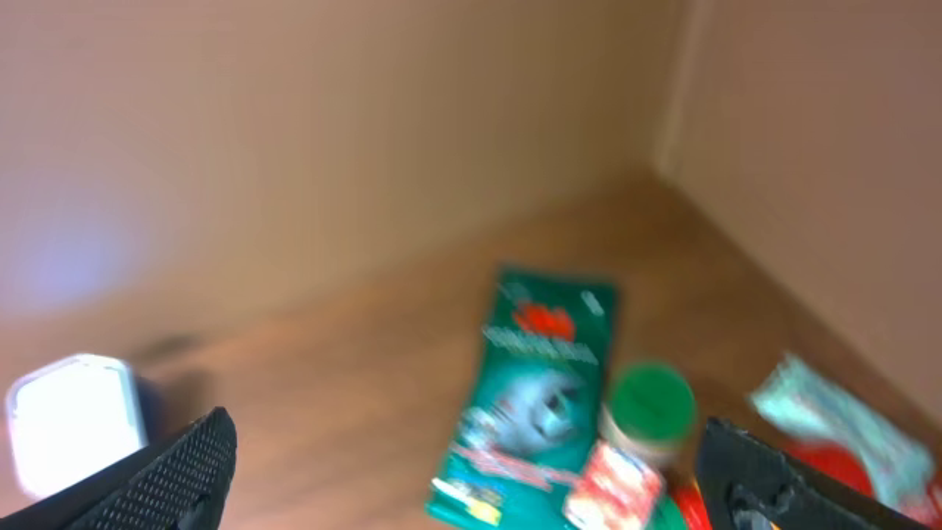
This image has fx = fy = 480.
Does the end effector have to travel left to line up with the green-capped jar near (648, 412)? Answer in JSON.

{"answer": false}

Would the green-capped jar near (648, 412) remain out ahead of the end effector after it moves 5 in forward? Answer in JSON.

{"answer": true}

